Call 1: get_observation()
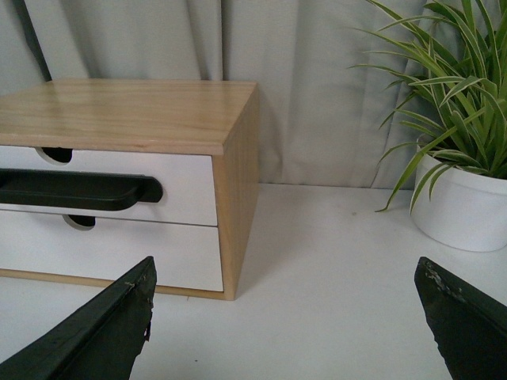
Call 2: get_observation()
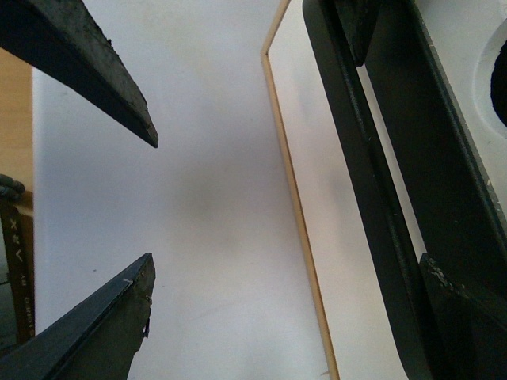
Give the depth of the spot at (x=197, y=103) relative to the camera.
Approx. 276 millimetres.
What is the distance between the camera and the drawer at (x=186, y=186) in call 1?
Approx. 302 millimetres.
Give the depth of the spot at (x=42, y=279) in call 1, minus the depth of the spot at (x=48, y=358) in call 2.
352 millimetres.
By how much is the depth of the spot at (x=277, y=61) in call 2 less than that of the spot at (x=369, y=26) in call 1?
189 millimetres.
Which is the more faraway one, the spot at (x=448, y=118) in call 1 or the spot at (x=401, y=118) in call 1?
The spot at (x=401, y=118) in call 1.
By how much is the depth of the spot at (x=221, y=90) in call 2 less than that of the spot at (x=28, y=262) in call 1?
112 millimetres.
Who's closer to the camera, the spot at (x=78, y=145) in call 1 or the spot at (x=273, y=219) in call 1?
The spot at (x=78, y=145) in call 1.
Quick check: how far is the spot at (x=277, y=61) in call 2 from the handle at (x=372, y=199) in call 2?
Approx. 211 millimetres.
